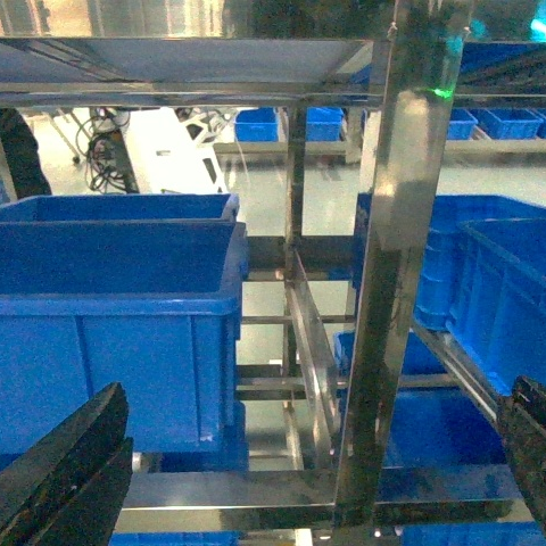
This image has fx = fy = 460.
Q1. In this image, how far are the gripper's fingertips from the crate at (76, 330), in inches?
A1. 13.9

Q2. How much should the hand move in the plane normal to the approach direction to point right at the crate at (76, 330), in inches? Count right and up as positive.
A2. (-7.2, -6.6)

